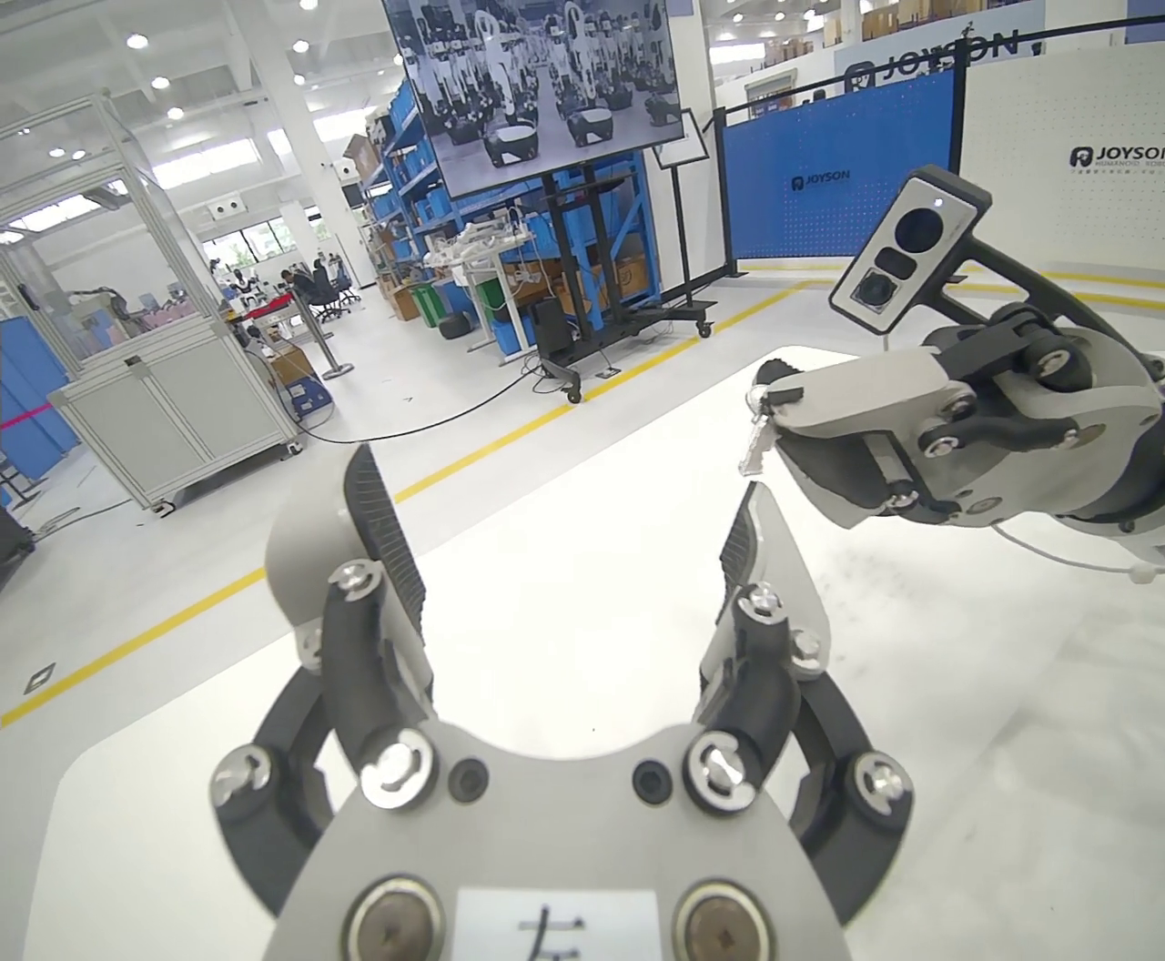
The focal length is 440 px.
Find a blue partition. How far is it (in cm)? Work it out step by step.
Position in the image: (837, 183)
Endpoints: (729, 203), (949, 151)
Apparent size = √((949 − 729)² + (203 − 151)²) = 226 px
True size ≈ 131.7 cm
Distance from the camera = focal length × true size / apparent size = 440 × 131.7 / 226 = 256.4 cm
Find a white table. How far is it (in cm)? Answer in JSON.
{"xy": [592, 583], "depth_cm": 38.4}
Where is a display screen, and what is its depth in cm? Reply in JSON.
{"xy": [538, 82], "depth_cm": 183.6}
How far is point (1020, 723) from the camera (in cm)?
22.3
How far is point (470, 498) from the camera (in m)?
1.836
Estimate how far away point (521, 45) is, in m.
1.749
